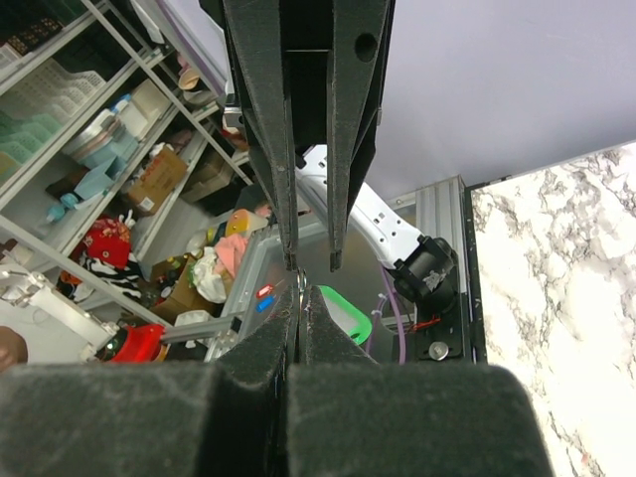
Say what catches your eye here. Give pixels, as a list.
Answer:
- keyring (301,284)

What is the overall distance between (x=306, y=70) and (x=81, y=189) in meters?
2.27

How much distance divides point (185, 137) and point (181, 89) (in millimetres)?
339

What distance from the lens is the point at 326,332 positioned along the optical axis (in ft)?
0.31

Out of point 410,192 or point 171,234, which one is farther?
point 171,234

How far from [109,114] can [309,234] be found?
1.75 m

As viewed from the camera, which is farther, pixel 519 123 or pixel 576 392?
pixel 519 123

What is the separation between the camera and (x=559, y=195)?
642 millimetres

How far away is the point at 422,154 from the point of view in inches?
30.61

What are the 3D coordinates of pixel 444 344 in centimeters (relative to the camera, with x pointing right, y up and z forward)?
(18.6, -15.5, 58.3)

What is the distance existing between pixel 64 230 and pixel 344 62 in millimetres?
2232

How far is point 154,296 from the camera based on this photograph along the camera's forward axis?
2.11m

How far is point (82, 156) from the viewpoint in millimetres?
2078

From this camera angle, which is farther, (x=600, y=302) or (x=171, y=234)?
(x=171, y=234)

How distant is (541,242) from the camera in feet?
1.99

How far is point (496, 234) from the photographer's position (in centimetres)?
66.4

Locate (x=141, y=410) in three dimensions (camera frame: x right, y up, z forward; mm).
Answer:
(-15, -14, 32)

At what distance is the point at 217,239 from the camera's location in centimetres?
255.5
